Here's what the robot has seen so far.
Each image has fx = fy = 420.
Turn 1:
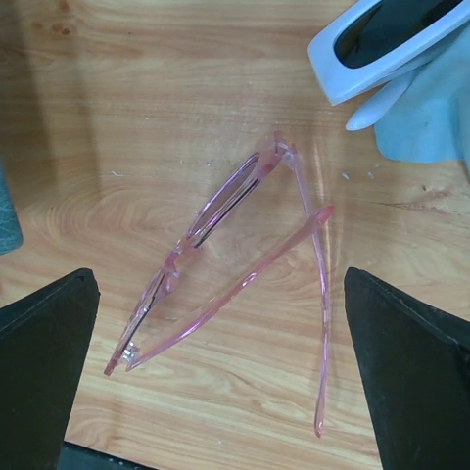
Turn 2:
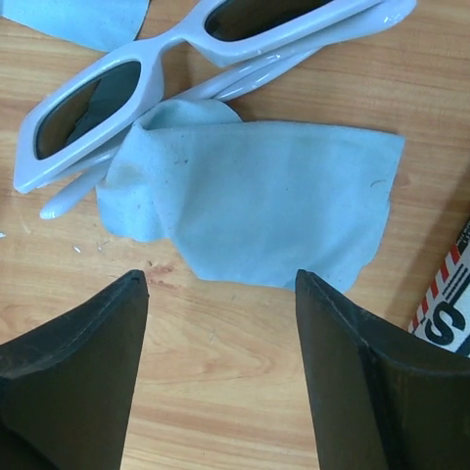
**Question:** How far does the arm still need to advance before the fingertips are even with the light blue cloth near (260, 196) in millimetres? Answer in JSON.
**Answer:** {"value_mm": 35}

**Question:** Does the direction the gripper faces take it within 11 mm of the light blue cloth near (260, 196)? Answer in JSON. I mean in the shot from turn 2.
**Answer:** {"value": false}

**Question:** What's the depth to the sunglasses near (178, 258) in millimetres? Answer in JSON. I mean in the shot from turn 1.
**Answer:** {"value_mm": 229}

